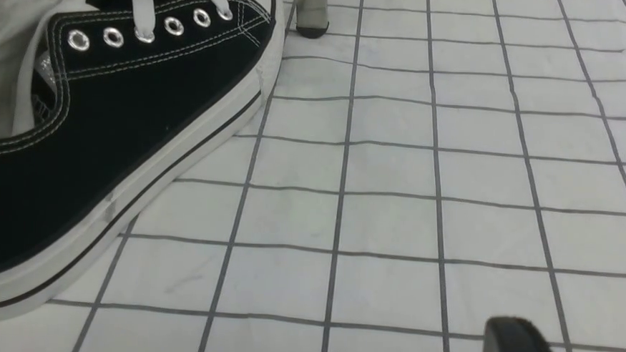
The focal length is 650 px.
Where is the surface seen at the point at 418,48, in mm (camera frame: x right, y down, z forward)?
(77, -93, 479)

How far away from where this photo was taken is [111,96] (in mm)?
315

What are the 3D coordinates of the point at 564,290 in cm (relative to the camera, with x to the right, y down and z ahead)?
(12.1, 5.5, 30.7)

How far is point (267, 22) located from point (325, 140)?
8.2 centimetres

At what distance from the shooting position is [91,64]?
30.6 cm

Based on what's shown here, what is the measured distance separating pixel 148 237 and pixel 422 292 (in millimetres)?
143

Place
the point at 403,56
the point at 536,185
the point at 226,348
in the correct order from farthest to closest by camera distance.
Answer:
1. the point at 403,56
2. the point at 536,185
3. the point at 226,348

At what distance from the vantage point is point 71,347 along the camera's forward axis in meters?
0.287

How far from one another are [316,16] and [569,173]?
21.5cm

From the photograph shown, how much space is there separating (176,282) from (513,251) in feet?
0.555

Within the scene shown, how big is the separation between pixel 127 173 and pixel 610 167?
27.0cm

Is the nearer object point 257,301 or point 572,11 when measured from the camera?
point 257,301

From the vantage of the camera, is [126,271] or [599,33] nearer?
[126,271]

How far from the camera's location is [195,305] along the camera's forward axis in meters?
0.303

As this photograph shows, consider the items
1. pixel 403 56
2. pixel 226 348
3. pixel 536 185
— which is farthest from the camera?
pixel 403 56

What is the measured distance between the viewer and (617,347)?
28.3cm

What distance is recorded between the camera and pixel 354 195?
1.179 ft

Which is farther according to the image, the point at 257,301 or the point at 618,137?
the point at 618,137

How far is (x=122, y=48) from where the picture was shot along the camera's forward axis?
31.9 centimetres

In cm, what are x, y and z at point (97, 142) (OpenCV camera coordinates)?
(-10.1, -1.6, 30.9)

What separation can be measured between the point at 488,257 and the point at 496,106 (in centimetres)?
13.6

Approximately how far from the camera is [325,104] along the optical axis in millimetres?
427

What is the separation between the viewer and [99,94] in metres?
0.308
